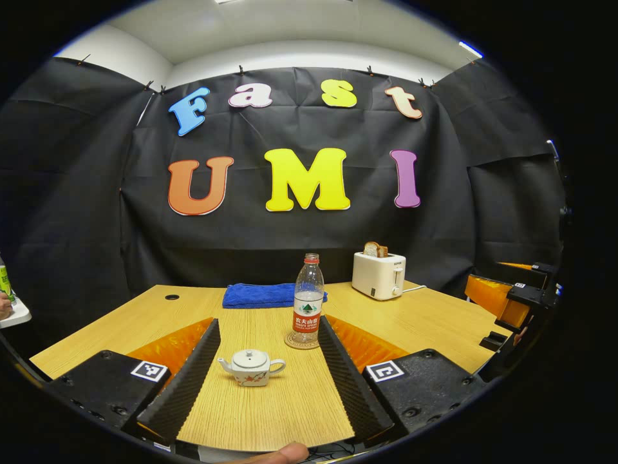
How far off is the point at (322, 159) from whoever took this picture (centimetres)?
~77.9 cm

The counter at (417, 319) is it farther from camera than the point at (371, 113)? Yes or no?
no

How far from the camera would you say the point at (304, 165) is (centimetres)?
~77.5 cm

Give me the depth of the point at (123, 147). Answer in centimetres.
~59.1 cm

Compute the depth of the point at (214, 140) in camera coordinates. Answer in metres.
~0.760 m

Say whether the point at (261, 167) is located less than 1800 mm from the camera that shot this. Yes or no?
yes

